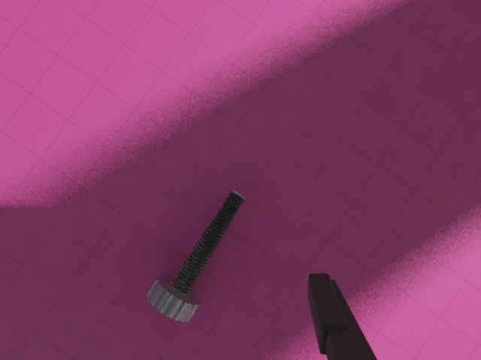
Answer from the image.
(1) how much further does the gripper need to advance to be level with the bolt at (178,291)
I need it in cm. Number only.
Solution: 2.3
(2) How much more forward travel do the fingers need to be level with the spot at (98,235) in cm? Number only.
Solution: 3.9
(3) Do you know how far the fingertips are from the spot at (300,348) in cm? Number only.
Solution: 7.7
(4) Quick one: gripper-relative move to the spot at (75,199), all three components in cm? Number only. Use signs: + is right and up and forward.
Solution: -3.9, +0.6, +4.4
